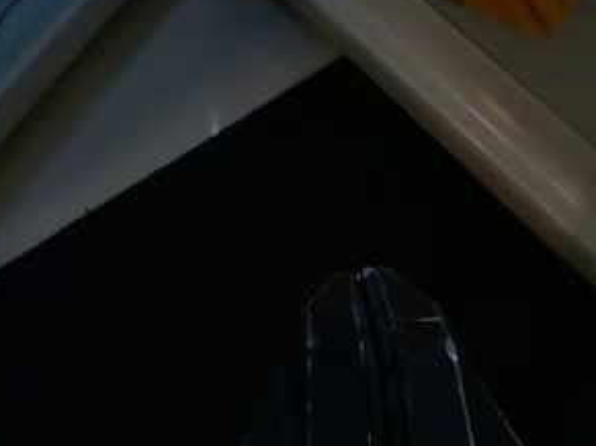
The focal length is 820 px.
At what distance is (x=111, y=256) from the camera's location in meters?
0.708

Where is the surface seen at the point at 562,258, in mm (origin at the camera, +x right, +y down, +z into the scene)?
(236, 32, 734)

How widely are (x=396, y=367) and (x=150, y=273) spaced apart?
64.0 cm

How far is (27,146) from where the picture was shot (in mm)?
732

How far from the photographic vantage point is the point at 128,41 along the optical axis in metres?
0.775

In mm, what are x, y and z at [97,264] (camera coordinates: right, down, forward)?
(-173, 36, 705)

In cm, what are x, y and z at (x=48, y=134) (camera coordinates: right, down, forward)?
(-22.7, -8.1, 73.9)

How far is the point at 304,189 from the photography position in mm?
740

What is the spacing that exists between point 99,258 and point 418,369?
25.68 inches

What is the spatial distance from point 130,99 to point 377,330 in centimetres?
70.1

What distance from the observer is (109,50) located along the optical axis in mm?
769

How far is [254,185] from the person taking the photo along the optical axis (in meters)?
0.739

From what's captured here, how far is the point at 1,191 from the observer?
0.717 meters

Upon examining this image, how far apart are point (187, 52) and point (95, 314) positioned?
263 millimetres

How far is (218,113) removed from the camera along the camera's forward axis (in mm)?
759

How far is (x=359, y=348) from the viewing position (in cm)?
8.5

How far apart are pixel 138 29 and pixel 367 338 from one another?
2.424ft
